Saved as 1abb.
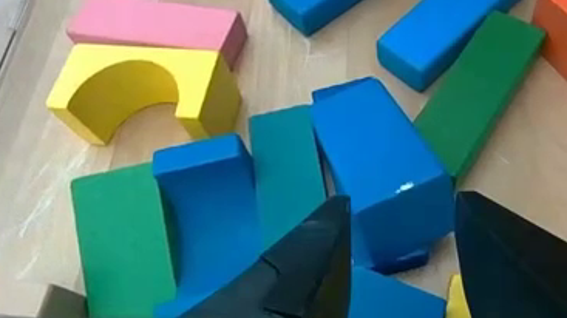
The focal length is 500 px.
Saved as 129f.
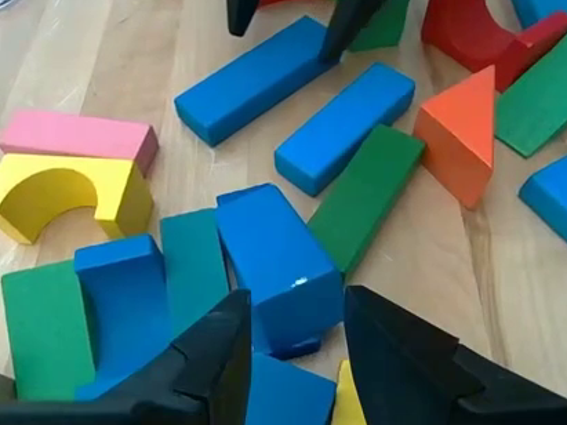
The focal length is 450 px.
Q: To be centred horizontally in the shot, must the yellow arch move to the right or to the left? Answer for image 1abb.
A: right
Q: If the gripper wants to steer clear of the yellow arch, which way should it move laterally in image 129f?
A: right
